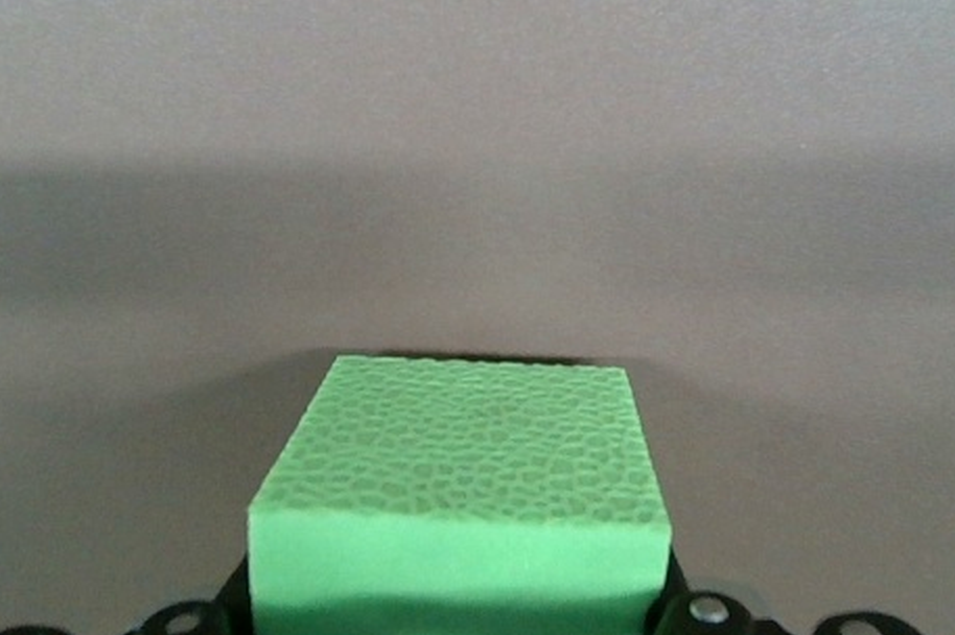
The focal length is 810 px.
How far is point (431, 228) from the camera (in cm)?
17.7
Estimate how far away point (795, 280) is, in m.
0.18
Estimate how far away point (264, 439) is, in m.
0.19
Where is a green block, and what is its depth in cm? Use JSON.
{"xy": [458, 525], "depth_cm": 10.7}
